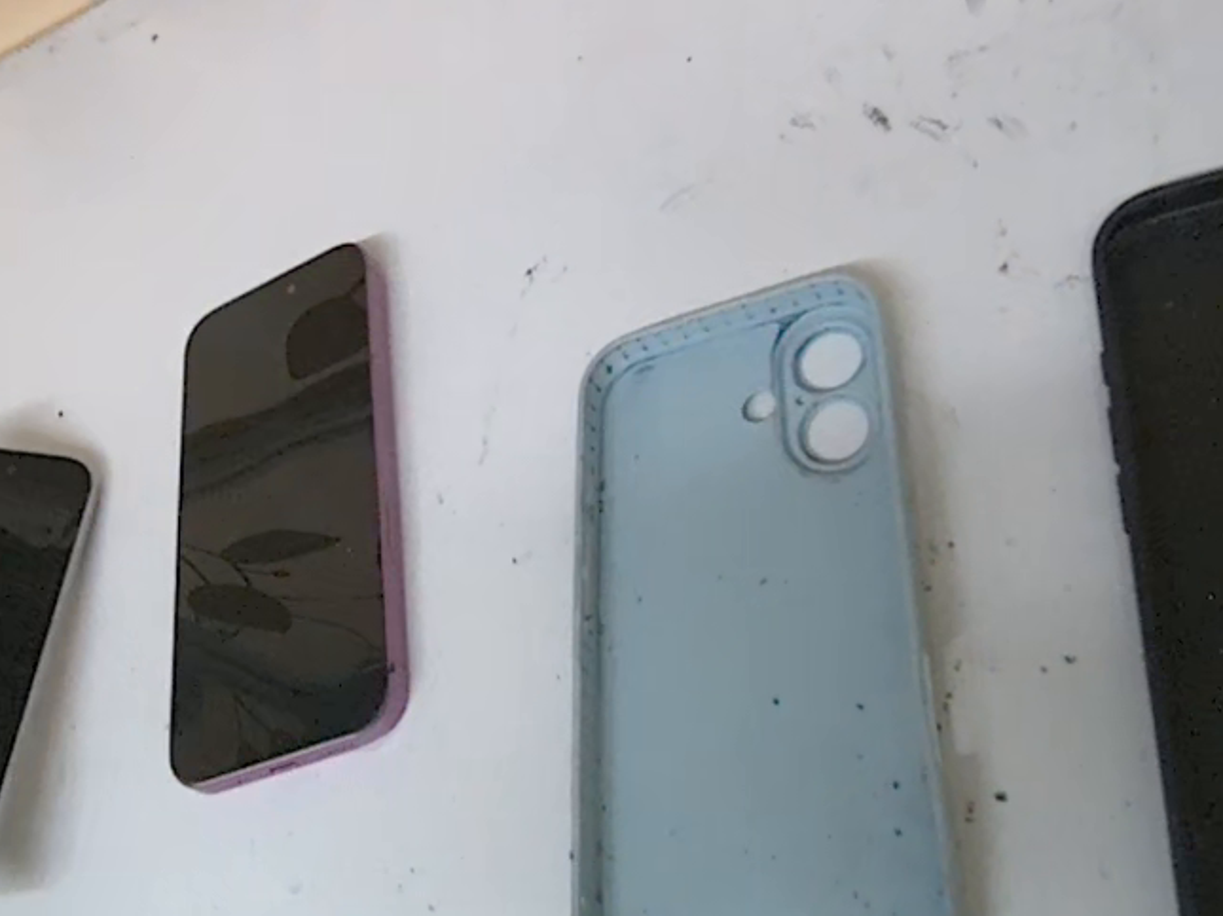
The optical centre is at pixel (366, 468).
pos of the purple phone relative to cam, x forward, y right, z up, in mm
(327, -36, -53)
